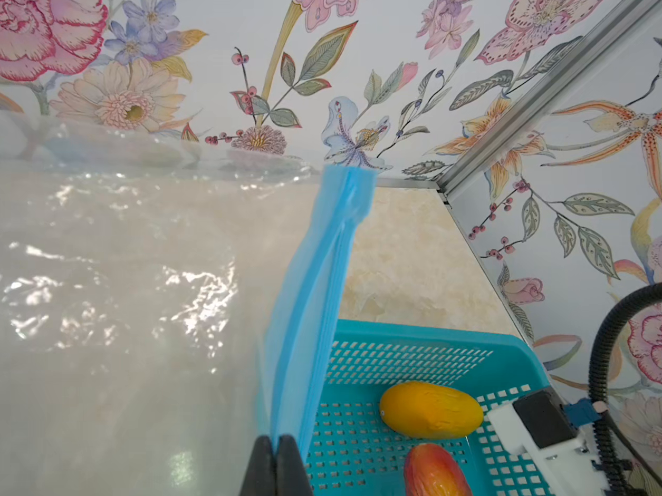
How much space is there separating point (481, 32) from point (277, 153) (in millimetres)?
313

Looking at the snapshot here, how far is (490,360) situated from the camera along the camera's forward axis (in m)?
0.457

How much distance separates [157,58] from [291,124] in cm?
19.7

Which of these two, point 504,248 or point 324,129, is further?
point 504,248

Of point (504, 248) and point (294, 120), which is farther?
point (504, 248)

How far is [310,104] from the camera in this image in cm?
49.0

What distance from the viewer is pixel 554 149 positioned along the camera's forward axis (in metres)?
0.688

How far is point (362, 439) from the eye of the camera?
15.67 inches

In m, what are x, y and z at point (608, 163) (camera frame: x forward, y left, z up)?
(0.632, -0.423, 0.123)

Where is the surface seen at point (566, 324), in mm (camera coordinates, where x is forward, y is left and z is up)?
(684, -398, -125)

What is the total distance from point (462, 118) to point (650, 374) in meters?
0.464

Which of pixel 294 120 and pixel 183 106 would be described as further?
pixel 294 120

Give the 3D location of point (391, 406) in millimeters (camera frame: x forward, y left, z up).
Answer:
(403, -63, -164)

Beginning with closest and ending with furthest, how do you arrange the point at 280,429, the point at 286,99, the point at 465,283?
the point at 280,429 < the point at 286,99 < the point at 465,283

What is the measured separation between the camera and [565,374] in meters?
0.689

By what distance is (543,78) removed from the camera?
2.187ft

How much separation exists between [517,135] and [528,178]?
0.080 meters

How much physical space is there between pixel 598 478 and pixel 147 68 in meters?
0.493

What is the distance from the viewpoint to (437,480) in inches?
12.73

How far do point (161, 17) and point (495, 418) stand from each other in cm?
42.8

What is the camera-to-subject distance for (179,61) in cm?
36.1

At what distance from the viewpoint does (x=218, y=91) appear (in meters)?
0.410

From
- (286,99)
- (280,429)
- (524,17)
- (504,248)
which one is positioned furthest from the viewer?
(504,248)
